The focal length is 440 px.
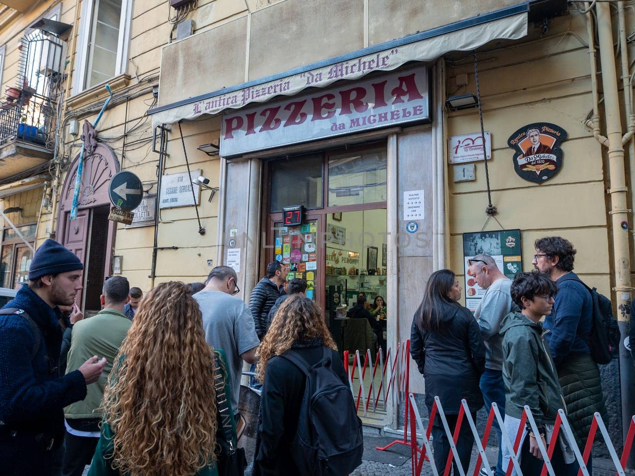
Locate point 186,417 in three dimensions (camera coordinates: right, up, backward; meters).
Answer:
(-0.57, -0.78, -1.93)

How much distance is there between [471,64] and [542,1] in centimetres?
107

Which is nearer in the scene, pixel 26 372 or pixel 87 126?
pixel 26 372

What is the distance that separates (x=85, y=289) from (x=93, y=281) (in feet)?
0.99

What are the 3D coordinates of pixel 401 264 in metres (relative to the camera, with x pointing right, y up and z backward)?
(1.09, -0.35, -5.66)

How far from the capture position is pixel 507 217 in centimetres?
509

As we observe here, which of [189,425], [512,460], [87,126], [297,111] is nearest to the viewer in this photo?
[189,425]

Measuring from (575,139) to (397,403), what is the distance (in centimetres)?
364

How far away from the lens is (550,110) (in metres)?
4.98

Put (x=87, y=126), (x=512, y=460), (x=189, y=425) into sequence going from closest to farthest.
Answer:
(x=189, y=425), (x=512, y=460), (x=87, y=126)

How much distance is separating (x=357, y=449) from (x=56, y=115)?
1203cm

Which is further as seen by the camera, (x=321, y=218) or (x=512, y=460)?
(x=321, y=218)

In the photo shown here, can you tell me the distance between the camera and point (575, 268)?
15.2 feet

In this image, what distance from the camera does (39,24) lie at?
37.9 ft

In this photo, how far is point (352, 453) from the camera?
7.43ft

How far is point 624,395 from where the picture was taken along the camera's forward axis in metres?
4.04

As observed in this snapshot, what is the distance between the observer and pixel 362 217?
7.00 meters

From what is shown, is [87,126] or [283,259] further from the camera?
[87,126]

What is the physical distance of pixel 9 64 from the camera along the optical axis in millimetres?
13282

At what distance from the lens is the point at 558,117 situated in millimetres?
4928

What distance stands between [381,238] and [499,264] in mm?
1899

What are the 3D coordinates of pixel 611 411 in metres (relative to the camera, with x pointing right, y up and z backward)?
(2.89, -1.71, -4.27)

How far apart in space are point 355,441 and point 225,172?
597cm
